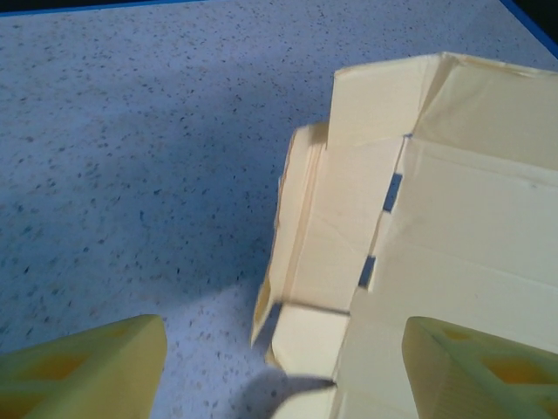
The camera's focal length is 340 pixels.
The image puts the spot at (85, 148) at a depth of 212 mm.
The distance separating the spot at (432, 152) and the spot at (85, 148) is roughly 199 mm.
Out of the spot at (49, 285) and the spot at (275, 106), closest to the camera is the spot at (49, 285).
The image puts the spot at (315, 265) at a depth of 158 mm.
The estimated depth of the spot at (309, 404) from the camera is 186 mm.
